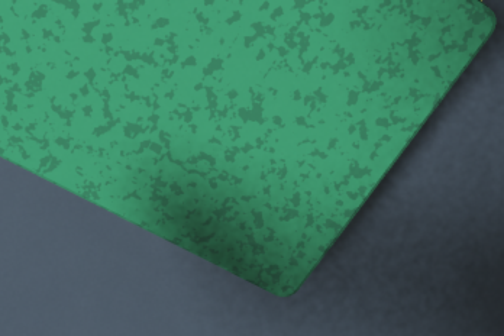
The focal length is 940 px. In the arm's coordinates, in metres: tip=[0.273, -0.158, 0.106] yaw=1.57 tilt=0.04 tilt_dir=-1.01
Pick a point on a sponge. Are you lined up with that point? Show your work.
Sponge: pixel (175, 103)
Where the gripper would land: (219, 60)
Offset right in the picture ≈ -0.009 m
Offset up in the picture ≈ -0.009 m
Picture right, in the arm's axes = (cos(yaw), sin(yaw)) = (cos(1.57), sin(1.57)) = (0.001, 1.000)
Picture up, in the arm's axes = (-sin(yaw), cos(yaw)) = (-1.000, 0.001)
Move = offset right × picture right + offset up × picture up = -0.009 × (0.001, 1.000) + (-0.009) × (-1.000, 0.001) = (0.009, -0.009) m
New position = tip + move = (0.273, -0.158) + (0.009, -0.009) = (0.282, -0.167) m
Length of the move = √(0.009² + (-0.009)²) = 0.013 m
Lined up (within 0.02 m)? 0.013 < 0.02, so yes
